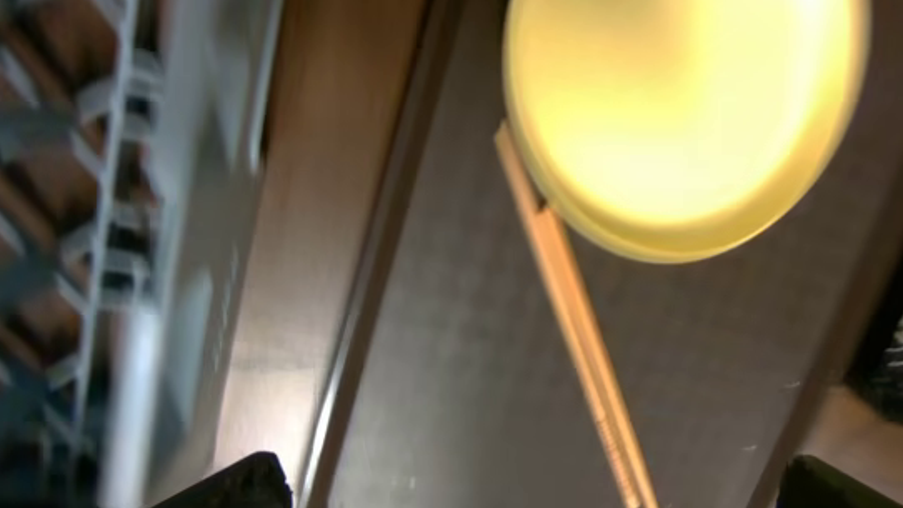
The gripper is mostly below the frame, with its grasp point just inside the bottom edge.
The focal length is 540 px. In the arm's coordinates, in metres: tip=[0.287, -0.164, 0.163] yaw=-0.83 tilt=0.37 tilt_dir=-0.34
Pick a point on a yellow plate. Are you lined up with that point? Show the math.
Yellow plate: at (680, 94)
Where the gripper would land: (405, 267)
Error right in the image ≈ 0.136 m
Error up in the image ≈ 0.080 m
Image right, in the arm's axes = (cos(yaw), sin(yaw)) = (cos(-0.83), sin(-0.83)) = (0.675, -0.738)
Image up, in the arm's axes = (-sin(yaw), cos(yaw)) = (0.738, 0.675)
Move = error right × image right + error up × image up = 0.136 × (0.675, -0.738) + 0.080 × (0.738, 0.675) = (0.151, -0.046) m
New position = tip + move = (0.287, -0.164) + (0.151, -0.046) = (0.438, -0.210) m
Distance to move = √(0.151² + (-0.046)²) = 0.158 m
Lined up (within 0.02 m)? 0.158 ≥ 0.02, so no
